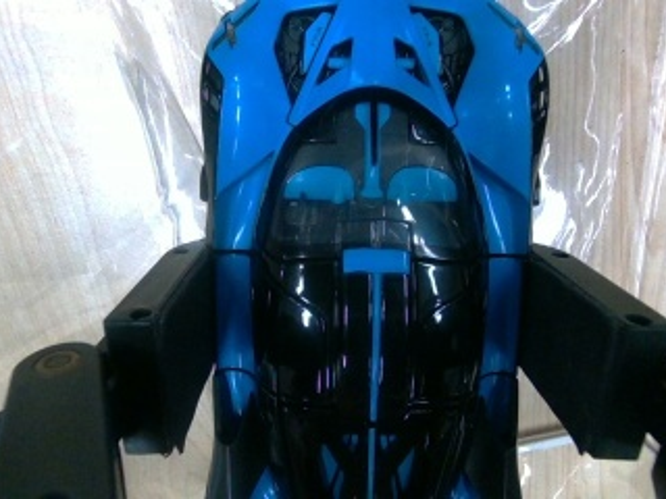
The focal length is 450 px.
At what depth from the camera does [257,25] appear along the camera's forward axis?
80 mm

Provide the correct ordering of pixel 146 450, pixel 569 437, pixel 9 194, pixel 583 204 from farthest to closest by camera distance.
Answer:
pixel 569 437, pixel 583 204, pixel 9 194, pixel 146 450

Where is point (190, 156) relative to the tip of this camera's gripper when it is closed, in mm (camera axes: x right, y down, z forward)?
(-58, -41, 52)

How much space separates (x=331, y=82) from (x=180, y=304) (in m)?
0.04

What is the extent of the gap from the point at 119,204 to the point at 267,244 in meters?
0.12

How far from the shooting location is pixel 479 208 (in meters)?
0.08

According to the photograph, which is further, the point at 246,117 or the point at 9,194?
the point at 9,194

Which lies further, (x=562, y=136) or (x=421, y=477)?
(x=562, y=136)

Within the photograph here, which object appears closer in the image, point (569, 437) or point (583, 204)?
point (583, 204)

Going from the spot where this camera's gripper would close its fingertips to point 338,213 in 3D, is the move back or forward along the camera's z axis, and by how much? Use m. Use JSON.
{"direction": "back", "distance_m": 0.037}

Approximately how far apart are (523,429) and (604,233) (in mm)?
106

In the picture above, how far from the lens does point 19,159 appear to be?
15.7 cm

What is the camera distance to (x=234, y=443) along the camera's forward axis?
0.259 ft

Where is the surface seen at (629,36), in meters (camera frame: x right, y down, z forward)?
(0.110, -0.079, 0.170)

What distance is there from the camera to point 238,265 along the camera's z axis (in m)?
0.08

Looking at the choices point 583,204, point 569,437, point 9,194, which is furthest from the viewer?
point 569,437

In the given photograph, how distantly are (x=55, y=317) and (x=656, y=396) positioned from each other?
0.643ft

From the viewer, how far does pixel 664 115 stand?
0.18m

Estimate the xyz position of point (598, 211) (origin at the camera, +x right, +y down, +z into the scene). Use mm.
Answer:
(112, -16, 194)

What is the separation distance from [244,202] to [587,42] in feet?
0.52

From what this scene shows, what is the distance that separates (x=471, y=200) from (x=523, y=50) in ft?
0.09

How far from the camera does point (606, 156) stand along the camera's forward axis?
186 millimetres

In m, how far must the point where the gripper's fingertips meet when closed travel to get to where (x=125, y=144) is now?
0.10

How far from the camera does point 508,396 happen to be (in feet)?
0.27

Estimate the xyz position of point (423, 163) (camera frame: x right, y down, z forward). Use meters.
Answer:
(0.015, -0.015, 0.077)

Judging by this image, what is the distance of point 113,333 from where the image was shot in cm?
6.3

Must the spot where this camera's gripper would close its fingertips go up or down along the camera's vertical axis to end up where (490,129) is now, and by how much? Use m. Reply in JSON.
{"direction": "up", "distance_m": 0.027}
